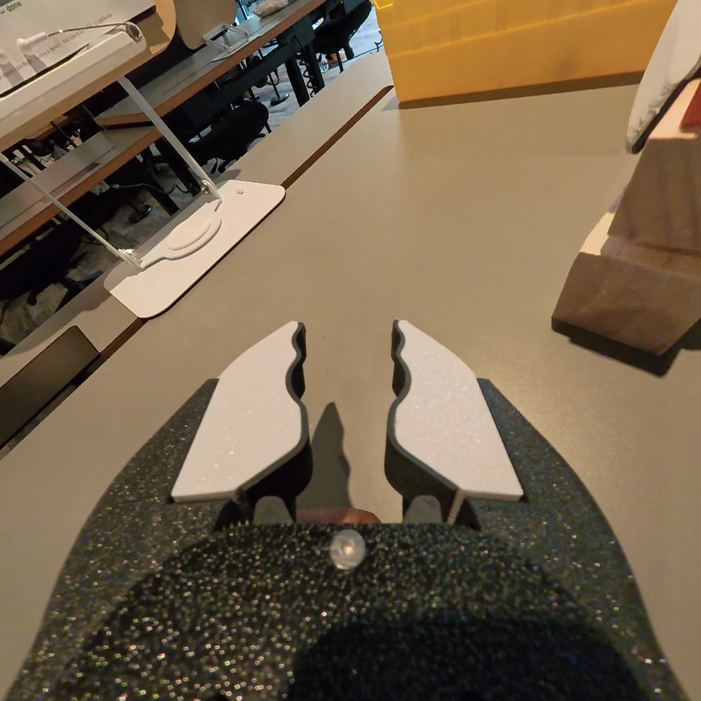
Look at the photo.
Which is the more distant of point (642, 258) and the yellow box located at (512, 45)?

The yellow box located at (512, 45)

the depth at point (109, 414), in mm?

Approx. 247 mm

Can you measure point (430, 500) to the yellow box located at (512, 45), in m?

Approx. 0.446 m

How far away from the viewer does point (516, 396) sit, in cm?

Approx. 15.7 cm

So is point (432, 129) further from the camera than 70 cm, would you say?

No

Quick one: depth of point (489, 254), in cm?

Approx. 21.5 cm

